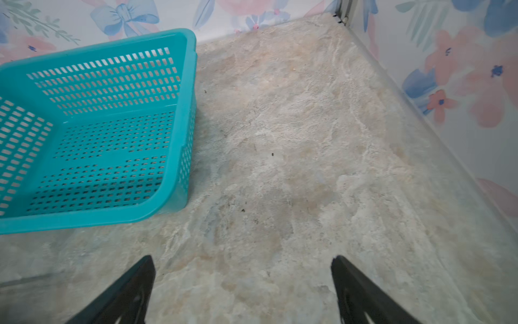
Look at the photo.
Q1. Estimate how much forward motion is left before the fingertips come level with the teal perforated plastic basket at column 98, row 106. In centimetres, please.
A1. Approx. 31.6 cm.

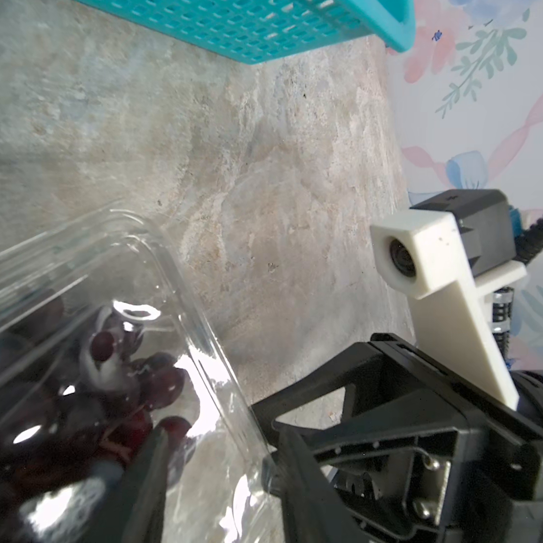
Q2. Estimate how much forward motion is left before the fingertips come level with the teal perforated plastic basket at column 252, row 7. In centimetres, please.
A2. Approx. 14.0 cm.

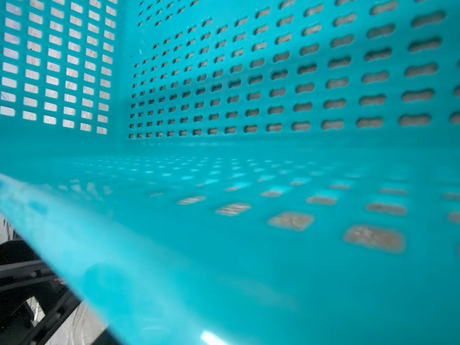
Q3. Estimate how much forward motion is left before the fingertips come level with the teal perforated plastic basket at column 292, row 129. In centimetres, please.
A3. Approx. 6.9 cm.

